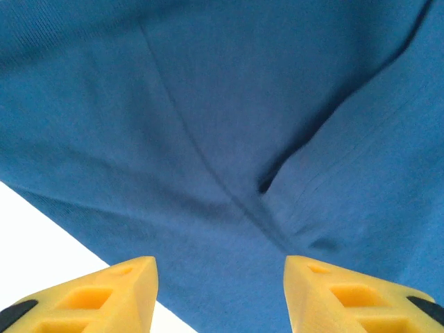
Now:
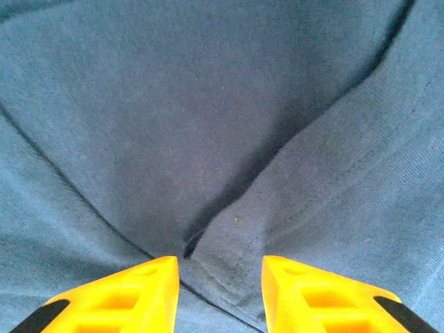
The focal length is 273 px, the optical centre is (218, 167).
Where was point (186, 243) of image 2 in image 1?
[259, 185]
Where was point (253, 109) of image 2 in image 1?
[320, 79]
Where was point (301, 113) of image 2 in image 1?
[352, 83]
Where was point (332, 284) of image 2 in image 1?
on the gripper
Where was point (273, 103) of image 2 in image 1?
[334, 75]
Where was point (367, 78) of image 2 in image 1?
[399, 58]
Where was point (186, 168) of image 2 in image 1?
[268, 123]
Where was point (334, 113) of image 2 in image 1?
[375, 83]
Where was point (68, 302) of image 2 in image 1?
on the gripper
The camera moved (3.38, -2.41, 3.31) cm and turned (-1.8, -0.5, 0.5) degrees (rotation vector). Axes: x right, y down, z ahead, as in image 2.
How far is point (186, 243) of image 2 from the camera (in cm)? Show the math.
In image 1: (259, 185)
Lens distortion: small
With the camera's turn undone = (259, 185) rotated by (1.8, 0.5, -0.5) degrees = (261, 176)
Disparity in x = 261 − 186 = 75 px
Pixels from centre = 261 − 218 = 43 px
Depth = (focal length × move right − pixels from centre × move ahead) ÷ disparity = (273 × 3.38 − 43 × 3.31) ÷ 75 = (922.74 − 142.33) ÷ 75 = 780.41 ÷ 75 = 10.4 cm
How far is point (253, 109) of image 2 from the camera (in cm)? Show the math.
In image 1: (320, 79)
Lens distortion: small
With the camera's turn undone = (320, 79) rotated by (1.8, 0.5, -0.5) degrees = (323, 68)
Disparity in x = 323 − 253 = 70 px
Pixels from centre = 323 − 218 = 105 px
Depth = (focal length × move right − pixels from centre × move ahead) ÷ disparity = (273 × 3.38 − 105 × 3.31) ÷ 70 = (922.74 − 347.55) ÷ 70 = 575.19 ÷ 70 = 8.2 cm
